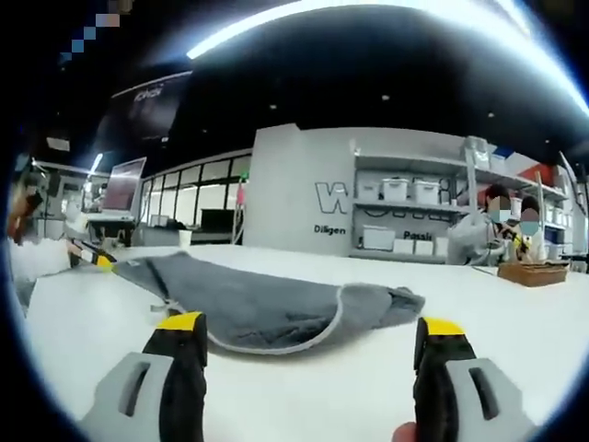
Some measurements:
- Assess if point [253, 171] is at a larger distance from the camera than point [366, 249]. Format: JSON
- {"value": true}
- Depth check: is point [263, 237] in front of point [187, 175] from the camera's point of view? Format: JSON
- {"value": true}
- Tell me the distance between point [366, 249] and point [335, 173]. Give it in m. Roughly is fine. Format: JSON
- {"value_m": 1.2}
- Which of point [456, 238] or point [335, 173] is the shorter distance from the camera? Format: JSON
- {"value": "point [456, 238]"}
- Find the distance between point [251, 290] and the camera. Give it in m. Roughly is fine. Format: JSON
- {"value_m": 0.4}
